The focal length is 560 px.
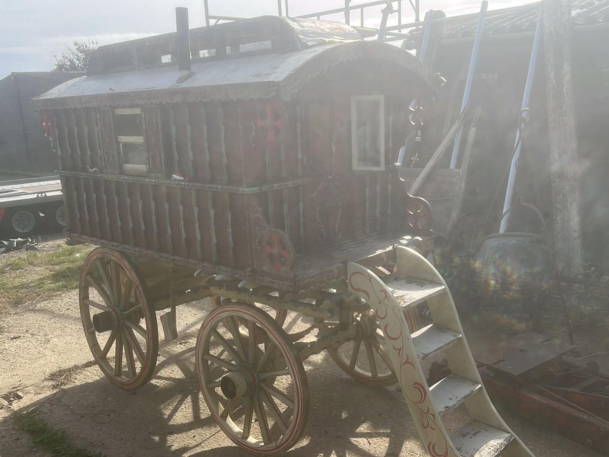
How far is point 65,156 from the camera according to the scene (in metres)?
5.75

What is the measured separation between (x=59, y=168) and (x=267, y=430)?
355cm

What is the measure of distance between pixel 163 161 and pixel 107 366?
2.40 metres

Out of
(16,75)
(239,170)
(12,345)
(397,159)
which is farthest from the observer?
(16,75)

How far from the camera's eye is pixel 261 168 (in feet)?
13.3

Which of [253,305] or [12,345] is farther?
[12,345]

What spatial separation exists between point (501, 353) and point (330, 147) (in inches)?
106

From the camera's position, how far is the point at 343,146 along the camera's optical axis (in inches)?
182

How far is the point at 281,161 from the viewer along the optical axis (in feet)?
13.8

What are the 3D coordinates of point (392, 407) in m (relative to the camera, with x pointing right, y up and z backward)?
(0.83, -1.68, -5.19)

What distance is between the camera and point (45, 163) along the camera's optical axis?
23.4m

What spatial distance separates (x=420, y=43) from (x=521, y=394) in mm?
7853

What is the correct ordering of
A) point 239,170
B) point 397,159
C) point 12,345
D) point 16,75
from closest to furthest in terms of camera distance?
point 239,170
point 397,159
point 12,345
point 16,75

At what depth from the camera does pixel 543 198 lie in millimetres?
8559

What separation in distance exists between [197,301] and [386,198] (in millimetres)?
4186

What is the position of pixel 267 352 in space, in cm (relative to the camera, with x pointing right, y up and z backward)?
(-28, -94, -423)

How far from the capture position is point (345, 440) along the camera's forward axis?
469cm

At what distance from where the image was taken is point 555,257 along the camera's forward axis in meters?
7.24

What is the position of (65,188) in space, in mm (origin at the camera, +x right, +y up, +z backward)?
(-2504, 423, -5900)

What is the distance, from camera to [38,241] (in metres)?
12.5

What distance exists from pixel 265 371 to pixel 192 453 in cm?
99

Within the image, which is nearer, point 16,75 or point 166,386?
point 166,386

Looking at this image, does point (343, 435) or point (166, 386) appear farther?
point (166, 386)
